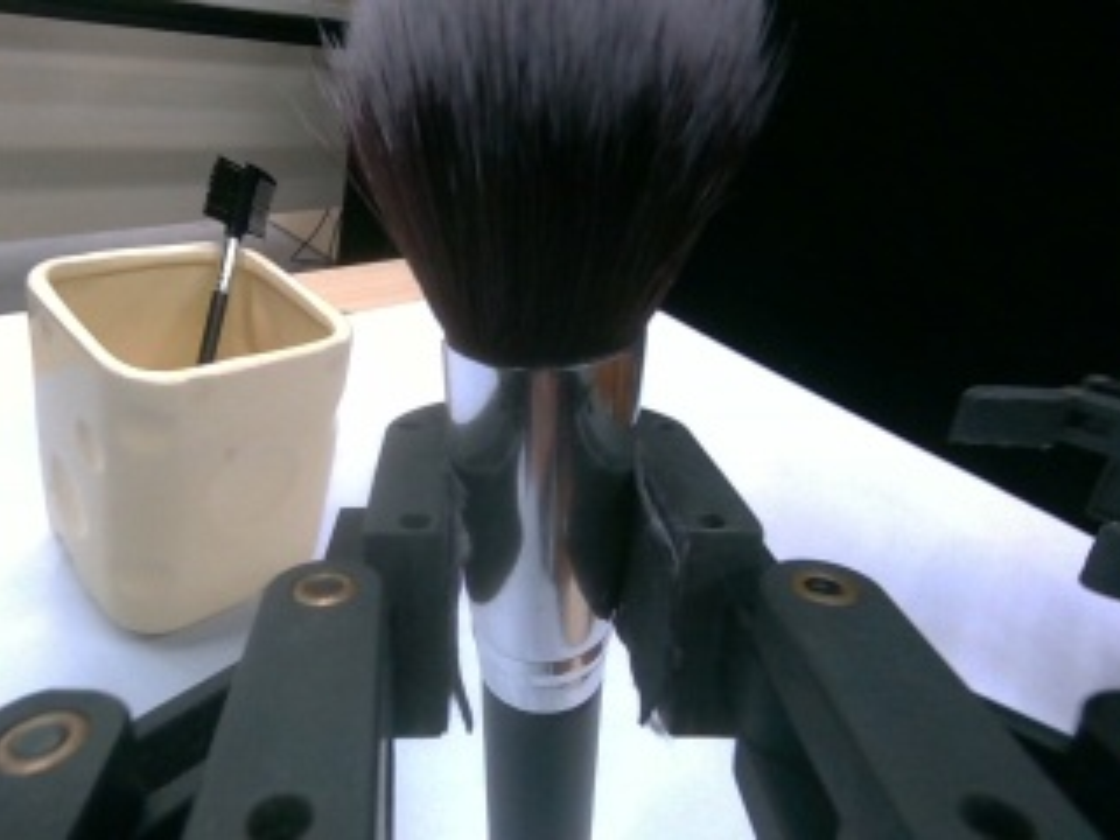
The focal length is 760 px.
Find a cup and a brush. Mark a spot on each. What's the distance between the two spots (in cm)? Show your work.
Cup: at (187, 435), depth ≈ 21.2 cm
Brush: at (540, 351), depth ≈ 7.7 cm
Gap across the image ≈ 8.5 cm
Depth gap = 21.2 - 7.7 = 13.5 cm
Total distance = √(gap across the image² + depth gap²) = √(8.5² + 13.5²) = 16.0 cm
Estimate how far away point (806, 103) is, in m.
1.026
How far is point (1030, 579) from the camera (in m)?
0.415
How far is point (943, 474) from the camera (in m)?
0.497
